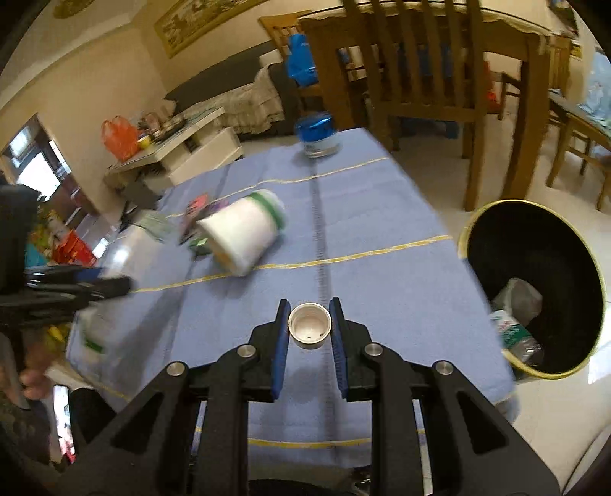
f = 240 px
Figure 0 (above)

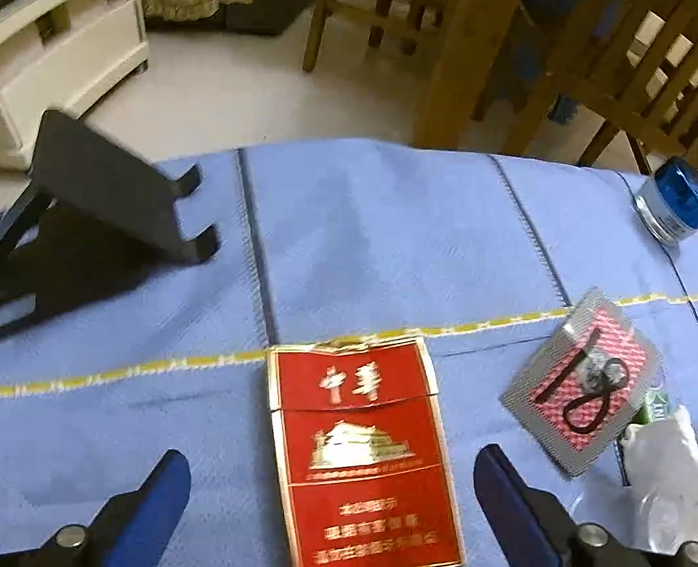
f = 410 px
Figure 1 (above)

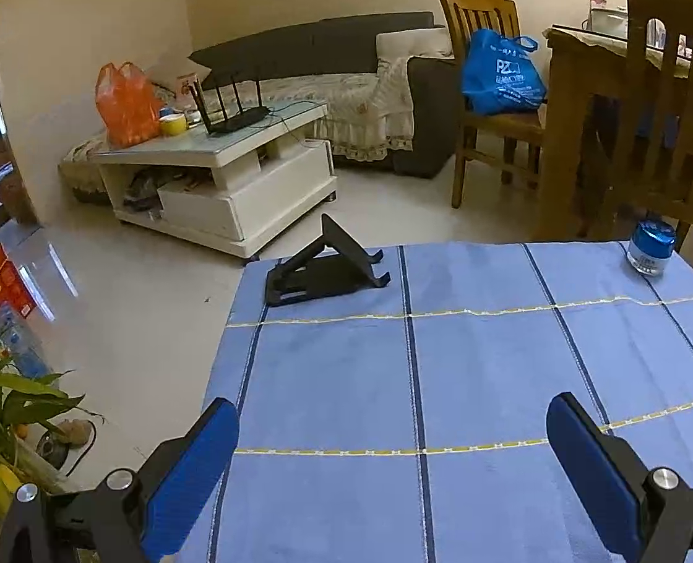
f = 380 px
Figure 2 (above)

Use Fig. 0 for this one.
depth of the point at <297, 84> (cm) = 106.0
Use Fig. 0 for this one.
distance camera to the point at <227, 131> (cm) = 142.1
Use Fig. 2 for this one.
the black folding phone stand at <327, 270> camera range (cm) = 47.0
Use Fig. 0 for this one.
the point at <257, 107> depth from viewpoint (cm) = 146.3
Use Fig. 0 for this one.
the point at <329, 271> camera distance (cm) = 21.1
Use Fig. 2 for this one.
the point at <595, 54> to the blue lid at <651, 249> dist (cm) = 54.6
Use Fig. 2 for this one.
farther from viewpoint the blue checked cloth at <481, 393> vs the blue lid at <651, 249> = blue lid
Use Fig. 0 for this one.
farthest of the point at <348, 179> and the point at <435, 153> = point at <435, 153>
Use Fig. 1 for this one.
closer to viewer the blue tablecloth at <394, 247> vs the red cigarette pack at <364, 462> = red cigarette pack
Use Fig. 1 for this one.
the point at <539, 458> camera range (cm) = 16.0
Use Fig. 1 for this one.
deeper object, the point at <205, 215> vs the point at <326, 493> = point at <205, 215>
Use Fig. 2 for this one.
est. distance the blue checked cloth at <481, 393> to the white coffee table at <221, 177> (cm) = 115.3
